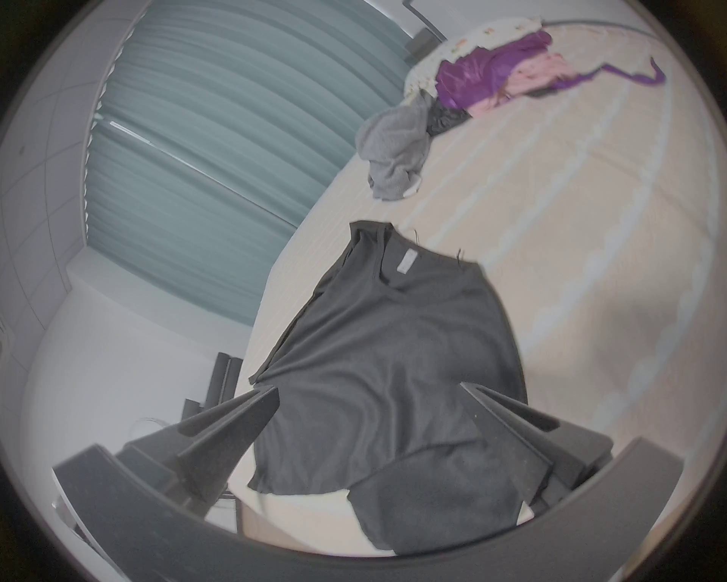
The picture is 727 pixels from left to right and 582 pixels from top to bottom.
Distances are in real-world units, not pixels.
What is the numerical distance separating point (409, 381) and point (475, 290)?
0.333 ft

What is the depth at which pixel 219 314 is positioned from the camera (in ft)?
7.080

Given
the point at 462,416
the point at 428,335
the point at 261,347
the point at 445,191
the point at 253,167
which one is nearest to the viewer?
the point at 462,416

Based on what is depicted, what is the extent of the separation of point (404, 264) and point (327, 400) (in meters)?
0.209

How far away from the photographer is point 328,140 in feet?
3.768

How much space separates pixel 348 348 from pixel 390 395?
100mm

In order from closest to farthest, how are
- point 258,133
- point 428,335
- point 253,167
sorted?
1. point 428,335
2. point 258,133
3. point 253,167

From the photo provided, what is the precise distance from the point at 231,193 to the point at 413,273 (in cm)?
168.5

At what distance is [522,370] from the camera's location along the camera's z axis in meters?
0.106

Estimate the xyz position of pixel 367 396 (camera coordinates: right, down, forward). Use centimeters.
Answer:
(0.5, 11.6, 19.9)

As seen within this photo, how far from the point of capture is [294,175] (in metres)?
1.285

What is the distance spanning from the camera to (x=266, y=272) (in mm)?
1836

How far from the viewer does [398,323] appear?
212 millimetres

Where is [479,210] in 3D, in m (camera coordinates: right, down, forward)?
(0.129, -0.089, 0.188)

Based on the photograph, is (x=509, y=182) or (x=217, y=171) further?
(x=217, y=171)

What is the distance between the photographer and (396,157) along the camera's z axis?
1.003ft

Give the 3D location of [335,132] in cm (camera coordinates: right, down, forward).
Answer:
(-19.0, -109.0, 112.0)

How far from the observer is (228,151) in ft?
3.452

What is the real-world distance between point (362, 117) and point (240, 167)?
3.097ft

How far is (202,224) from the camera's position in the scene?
4.516 ft

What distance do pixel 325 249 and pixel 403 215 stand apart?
29.3cm

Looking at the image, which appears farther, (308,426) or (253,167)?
(253,167)

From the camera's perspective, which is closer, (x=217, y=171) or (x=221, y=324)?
(x=217, y=171)
